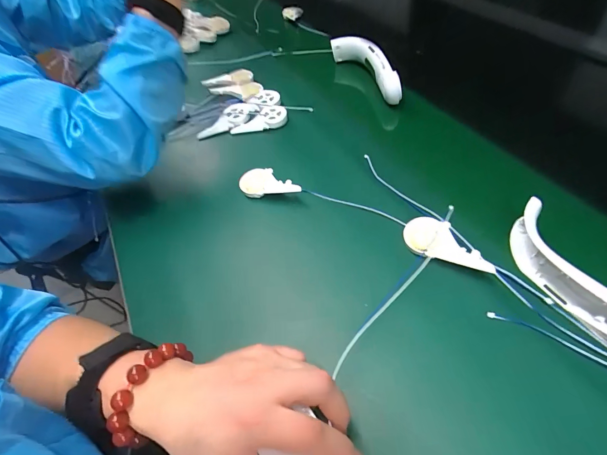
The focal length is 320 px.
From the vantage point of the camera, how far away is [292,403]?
0.22 m

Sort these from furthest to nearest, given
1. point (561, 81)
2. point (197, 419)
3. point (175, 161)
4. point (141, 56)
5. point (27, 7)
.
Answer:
point (561, 81) > point (27, 7) > point (175, 161) > point (141, 56) > point (197, 419)

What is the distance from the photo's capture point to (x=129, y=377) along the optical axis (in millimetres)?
236

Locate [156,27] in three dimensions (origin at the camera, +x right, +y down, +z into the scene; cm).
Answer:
(-17.6, -23.9, 38.4)

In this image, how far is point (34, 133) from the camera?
0.37 metres

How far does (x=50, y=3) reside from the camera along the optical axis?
2.075 feet

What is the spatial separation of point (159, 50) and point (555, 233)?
53.4 cm

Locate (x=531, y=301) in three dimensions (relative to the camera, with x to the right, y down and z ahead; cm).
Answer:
(21.7, 7.0, 30.7)

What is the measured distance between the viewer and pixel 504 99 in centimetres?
69.8

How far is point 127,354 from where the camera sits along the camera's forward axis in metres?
0.27

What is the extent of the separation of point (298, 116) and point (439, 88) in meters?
0.31

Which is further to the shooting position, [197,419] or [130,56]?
[130,56]

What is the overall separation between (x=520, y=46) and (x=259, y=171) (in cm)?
54.3

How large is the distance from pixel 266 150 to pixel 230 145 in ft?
0.20

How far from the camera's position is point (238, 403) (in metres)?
0.21

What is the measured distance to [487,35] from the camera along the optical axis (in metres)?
0.55

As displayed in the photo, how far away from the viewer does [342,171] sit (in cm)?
49.6

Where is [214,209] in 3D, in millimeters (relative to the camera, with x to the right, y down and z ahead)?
(-153, -31, 551)

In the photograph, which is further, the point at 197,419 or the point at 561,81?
the point at 561,81

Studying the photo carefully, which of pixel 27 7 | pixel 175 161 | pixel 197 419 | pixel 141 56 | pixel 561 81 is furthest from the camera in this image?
pixel 561 81

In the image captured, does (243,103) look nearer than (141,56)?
No

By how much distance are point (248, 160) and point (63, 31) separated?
0.52 metres

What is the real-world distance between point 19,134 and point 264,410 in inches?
15.95
